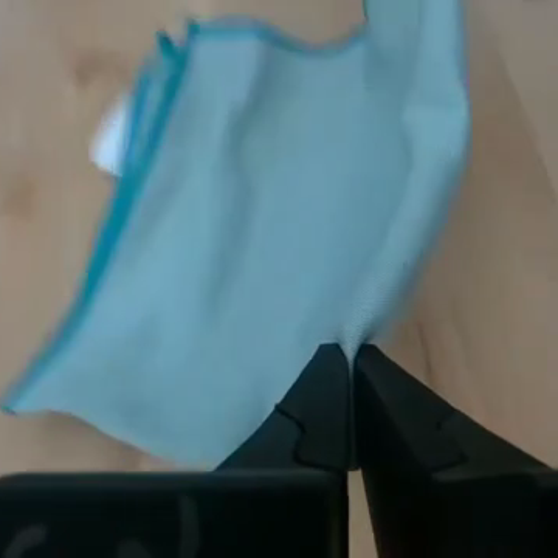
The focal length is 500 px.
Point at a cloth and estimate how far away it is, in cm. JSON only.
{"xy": [267, 233], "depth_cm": 20.9}
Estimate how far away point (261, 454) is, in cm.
6.1
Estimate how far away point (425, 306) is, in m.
0.196
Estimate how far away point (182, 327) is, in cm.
19.9
